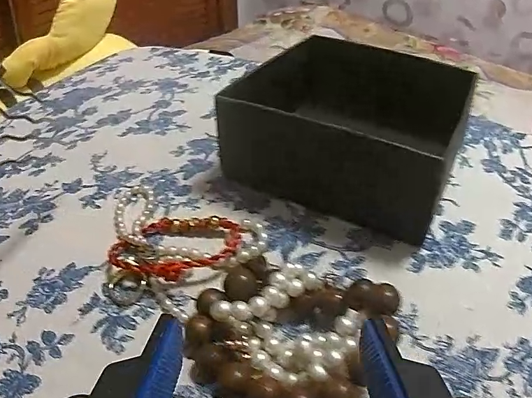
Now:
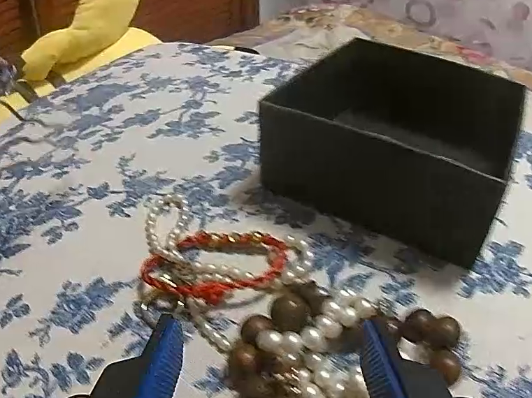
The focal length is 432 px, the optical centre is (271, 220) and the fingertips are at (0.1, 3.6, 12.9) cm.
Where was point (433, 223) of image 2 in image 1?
[383, 204]
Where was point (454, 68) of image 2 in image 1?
[413, 61]
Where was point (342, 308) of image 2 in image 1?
[288, 280]
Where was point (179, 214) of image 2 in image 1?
[145, 204]
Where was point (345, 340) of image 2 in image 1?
[295, 311]
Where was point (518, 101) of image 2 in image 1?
[467, 88]
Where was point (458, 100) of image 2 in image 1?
[411, 89]
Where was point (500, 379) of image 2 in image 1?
[448, 347]
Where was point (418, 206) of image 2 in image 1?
[365, 187]
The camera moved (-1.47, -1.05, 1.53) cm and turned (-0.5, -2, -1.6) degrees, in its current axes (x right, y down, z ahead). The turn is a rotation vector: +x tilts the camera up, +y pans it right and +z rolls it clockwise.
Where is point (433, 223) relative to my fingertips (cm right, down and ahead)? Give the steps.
Same point in image 1: (383, 204)
Lens distortion: too large to triangulate
Depth ≈ 19.5 cm
Right of the camera ≈ 7.7 cm
Down from the camera ≈ 0.1 cm
Offset = (right, down, depth) - fingertips = (7.7, 0.1, 19.5) - (0.1, 3.6, 12.9) = (7.6, -3.5, 6.6) cm
Between the fingers? no
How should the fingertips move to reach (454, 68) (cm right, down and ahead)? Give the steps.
Same point in image 1: (413, 61)
Lens distortion: too large to triangulate
Depth ≈ 25.9 cm
Right of the camera ≈ 12.3 cm
Down from the camera ≈ -10.2 cm
Offset = (right, down, depth) - fingertips = (12.3, -10.2, 25.9) - (0.1, 3.6, 12.9) = (12.2, -13.8, 13.0) cm
Between the fingers? no
